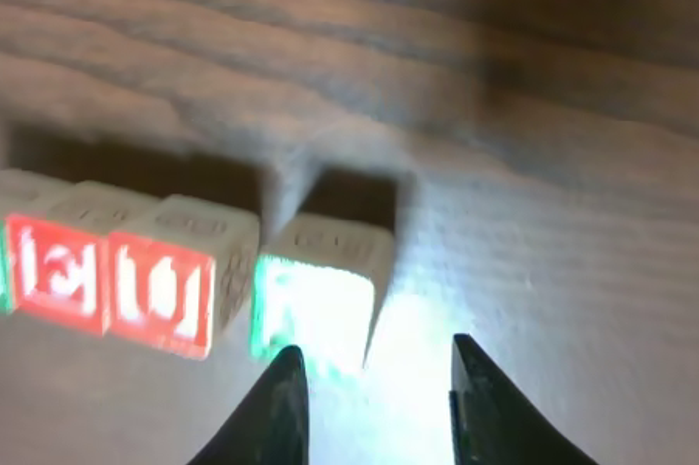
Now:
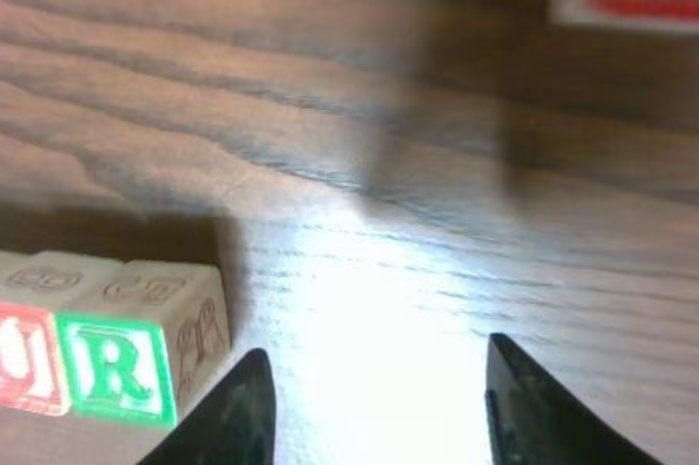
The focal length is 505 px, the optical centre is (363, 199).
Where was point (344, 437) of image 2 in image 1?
[415, 382]
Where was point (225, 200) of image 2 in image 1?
[315, 145]
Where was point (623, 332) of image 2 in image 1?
out of view
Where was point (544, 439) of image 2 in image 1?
on the gripper
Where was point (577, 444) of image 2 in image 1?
on the gripper
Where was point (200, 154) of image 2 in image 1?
[296, 100]
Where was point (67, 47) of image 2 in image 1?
out of view
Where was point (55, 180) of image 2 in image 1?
[145, 124]
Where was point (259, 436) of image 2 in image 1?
on the gripper
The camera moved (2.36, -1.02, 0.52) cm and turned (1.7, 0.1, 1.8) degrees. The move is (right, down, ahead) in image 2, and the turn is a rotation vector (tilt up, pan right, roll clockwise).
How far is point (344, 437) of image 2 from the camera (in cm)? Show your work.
In image 1: (415, 382)
Lens distortion: small
With the camera's turn undone = (415, 382) rotated by (-1.7, -0.1, -1.8) degrees = (421, 397)
Disparity in x = 421 - 344 = 77 px
Pixels from centre = 421 - 363 = 58 px
Depth = (focal length · move right - pixels from centre · move ahead) / disparity = (505 · 2.36 - 58 · 0.52) / 77 = (1191.8 - 30.16) / 77 = 1161.64 / 77 = 15.1 cm
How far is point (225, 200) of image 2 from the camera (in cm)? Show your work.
In image 1: (315, 145)
Lens distortion: small
With the camera's turn undone = (315, 145) rotated by (-1.7, -0.1, -1.8) degrees = (313, 162)
Disparity in x = 313 - 225 = 88 px
Pixels from centre = 313 - 363 = -50 px
Depth = (focal length · move right - pixels from centre · move ahead) / disparity = (505 · 2.36 - (-50) · 0.52) / 88 = (1191.8 - (-26)) / 88 = 1217.8 / 88 = 13.8 cm
